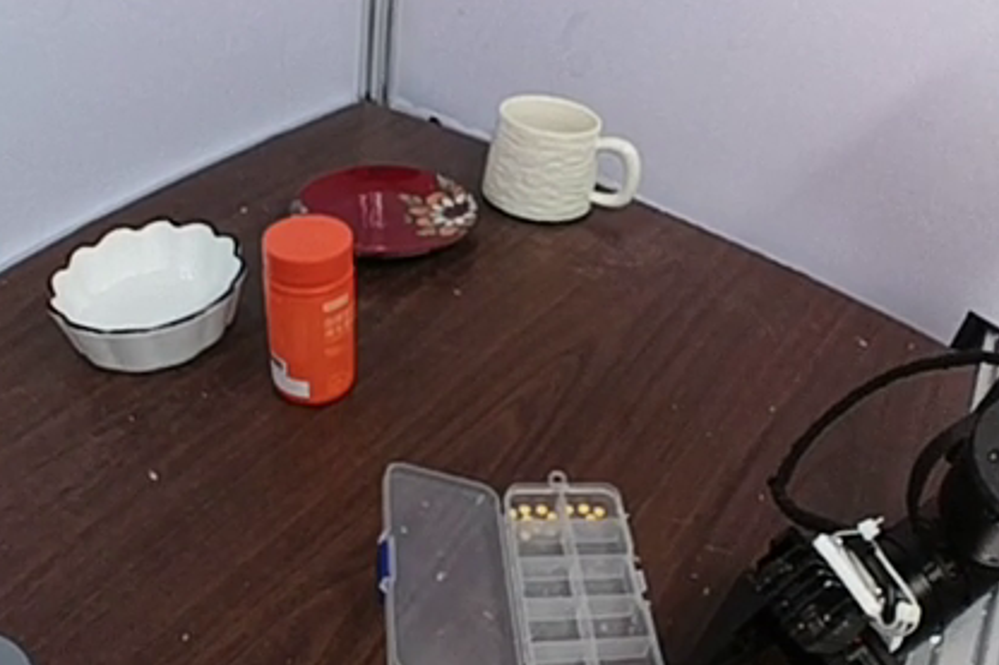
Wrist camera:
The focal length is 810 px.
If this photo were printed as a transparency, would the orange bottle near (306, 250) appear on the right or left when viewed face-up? Left
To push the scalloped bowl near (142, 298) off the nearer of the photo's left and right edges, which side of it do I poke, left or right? Right
